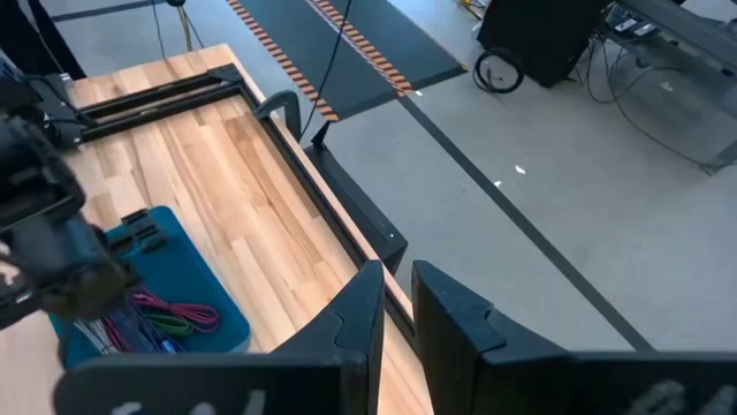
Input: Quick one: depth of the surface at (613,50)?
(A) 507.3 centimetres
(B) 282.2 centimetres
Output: B
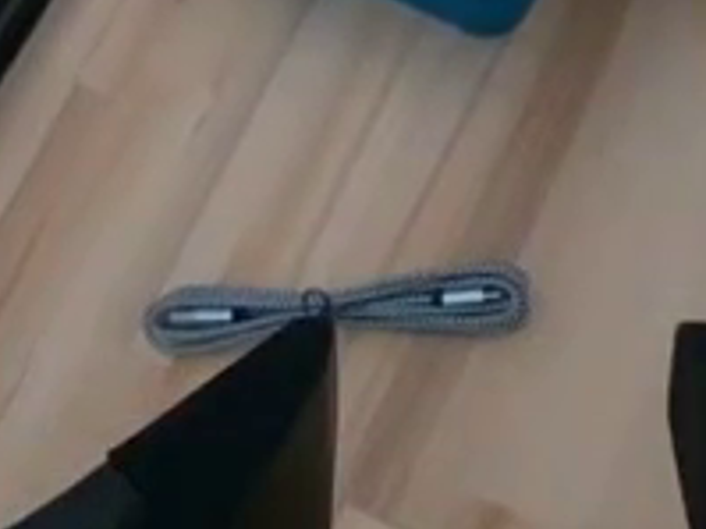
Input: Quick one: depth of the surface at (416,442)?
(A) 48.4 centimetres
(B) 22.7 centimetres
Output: A
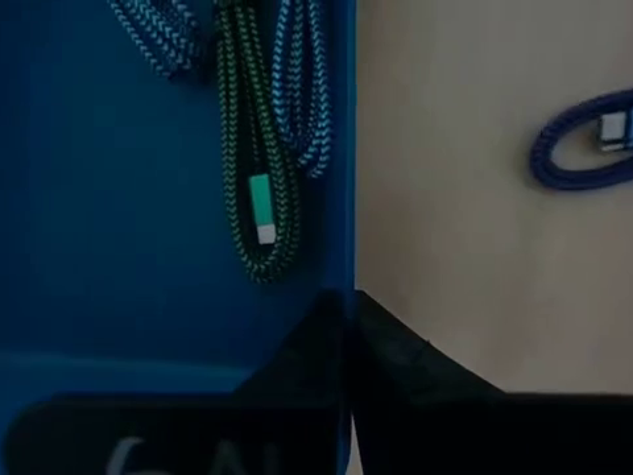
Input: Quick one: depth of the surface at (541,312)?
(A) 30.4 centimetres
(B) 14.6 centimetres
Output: B
